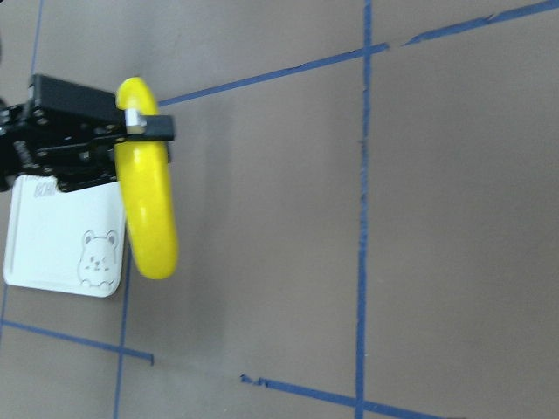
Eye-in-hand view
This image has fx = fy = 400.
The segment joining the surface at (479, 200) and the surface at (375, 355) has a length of 0.19 m.
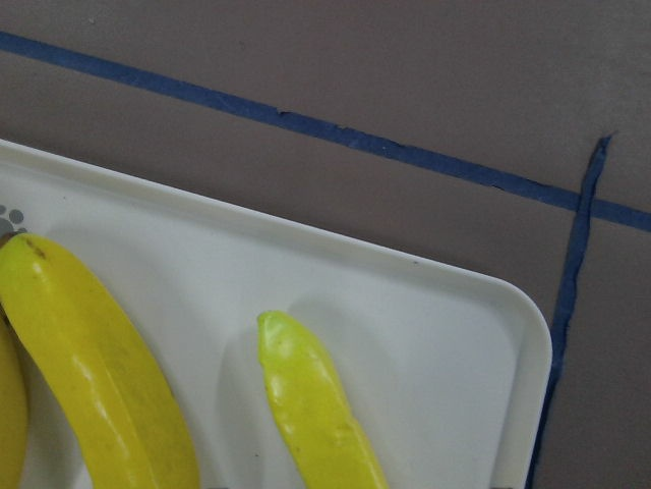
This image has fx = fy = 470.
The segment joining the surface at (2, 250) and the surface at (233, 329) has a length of 0.11 m.
